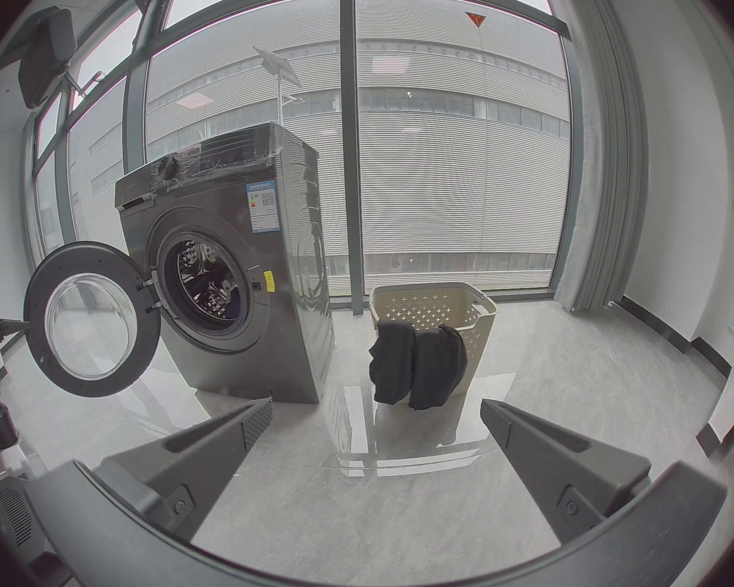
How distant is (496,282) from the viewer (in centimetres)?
139.4

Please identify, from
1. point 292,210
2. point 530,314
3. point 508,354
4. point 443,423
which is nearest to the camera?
point 292,210

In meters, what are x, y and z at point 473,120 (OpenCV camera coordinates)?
(0.590, -0.964, 0.946)

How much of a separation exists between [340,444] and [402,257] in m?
1.03

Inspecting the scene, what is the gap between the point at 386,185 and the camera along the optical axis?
3.676ft

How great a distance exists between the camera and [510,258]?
131.6 centimetres

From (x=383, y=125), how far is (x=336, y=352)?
1178mm

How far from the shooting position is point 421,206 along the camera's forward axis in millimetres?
1171

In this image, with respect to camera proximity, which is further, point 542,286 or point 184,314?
point 542,286

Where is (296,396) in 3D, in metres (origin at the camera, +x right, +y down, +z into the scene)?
(-0.242, 0.355, 0.700)

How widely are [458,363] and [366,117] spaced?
1.20 metres

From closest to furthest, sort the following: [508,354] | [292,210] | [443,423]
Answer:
[292,210]
[443,423]
[508,354]

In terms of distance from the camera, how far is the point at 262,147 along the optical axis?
378 millimetres

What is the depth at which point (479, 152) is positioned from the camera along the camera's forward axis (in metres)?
1.03

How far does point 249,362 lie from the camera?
2.094ft

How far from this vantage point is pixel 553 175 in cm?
105.0

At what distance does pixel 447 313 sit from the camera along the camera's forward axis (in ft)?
2.76

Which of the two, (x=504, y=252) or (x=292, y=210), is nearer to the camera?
(x=292, y=210)

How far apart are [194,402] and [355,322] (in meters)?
0.87

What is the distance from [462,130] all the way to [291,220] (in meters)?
1.11

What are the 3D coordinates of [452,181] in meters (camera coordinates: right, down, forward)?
(0.483, -0.631, 1.108)

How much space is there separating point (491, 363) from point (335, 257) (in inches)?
39.39

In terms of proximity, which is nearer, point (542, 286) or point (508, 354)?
point (508, 354)
